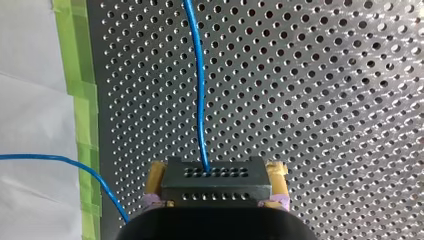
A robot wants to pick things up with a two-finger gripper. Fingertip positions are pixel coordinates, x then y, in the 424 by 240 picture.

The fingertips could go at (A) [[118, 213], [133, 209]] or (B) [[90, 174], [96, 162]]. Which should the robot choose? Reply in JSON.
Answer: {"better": "B", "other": "off_balance"}

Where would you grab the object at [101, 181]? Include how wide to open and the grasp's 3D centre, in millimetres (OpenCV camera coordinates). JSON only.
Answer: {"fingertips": [[89, 180], [102, 160]], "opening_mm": 56, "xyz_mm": [-198, 71, 510]}

